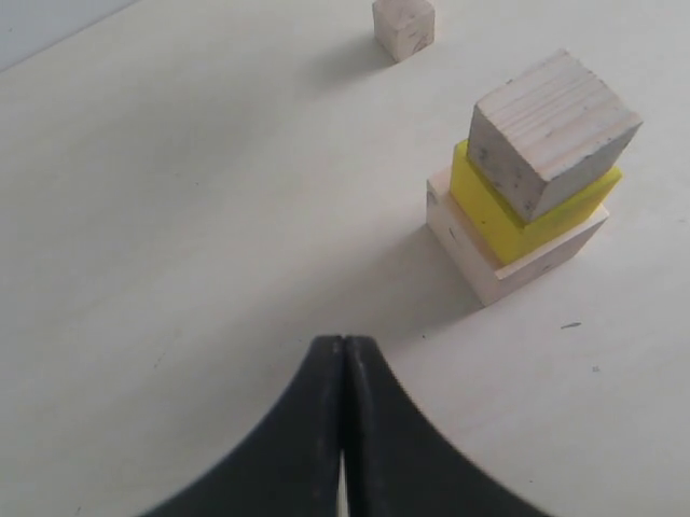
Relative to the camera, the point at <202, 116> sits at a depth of 49 centimetres.
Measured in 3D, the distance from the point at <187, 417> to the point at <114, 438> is 6 centimetres.
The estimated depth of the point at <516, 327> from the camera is 38 centimetres.
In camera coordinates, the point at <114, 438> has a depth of 40 centimetres.
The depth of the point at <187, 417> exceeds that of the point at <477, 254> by 6 centimetres.
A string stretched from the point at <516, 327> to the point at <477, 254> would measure 8 centimetres.
